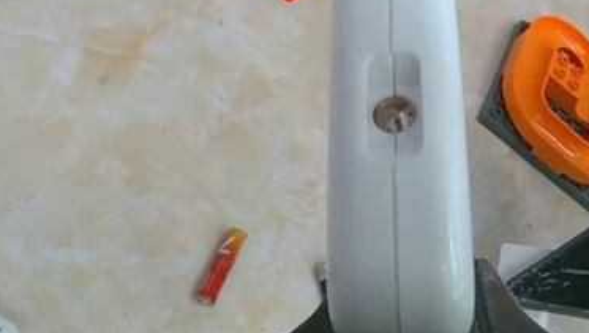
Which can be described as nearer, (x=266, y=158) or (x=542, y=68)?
(x=266, y=158)

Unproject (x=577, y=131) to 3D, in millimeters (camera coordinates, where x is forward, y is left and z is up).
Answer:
(536, -234, 29)

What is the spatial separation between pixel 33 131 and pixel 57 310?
91 millimetres

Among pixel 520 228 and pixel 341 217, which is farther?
pixel 520 228

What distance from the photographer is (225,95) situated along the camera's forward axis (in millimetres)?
426

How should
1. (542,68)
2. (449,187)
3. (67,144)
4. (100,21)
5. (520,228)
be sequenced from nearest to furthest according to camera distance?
(449,187)
(67,144)
(100,21)
(520,228)
(542,68)

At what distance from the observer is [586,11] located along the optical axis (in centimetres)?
64.5

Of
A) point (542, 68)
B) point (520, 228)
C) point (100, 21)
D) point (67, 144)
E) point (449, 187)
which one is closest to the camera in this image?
point (449, 187)

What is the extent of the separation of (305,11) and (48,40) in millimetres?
168

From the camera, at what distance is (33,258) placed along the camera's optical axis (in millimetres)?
344

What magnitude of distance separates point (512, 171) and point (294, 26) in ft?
0.64

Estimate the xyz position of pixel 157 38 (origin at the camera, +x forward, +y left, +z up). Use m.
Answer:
(0.422, 0.078, 0.074)

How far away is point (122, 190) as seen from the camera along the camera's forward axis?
37.5 cm

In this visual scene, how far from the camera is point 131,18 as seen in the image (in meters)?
0.42

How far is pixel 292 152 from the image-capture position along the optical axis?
42.8cm

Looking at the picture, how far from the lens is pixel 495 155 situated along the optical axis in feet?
1.66

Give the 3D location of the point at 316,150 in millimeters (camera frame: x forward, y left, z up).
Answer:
(436, -15, 10)

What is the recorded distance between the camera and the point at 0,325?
1.014 ft

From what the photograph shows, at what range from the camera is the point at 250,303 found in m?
0.38

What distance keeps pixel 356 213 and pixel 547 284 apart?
331mm

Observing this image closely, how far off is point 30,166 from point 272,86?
0.487 ft

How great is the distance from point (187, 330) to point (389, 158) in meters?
0.29

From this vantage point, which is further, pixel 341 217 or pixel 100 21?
pixel 100 21
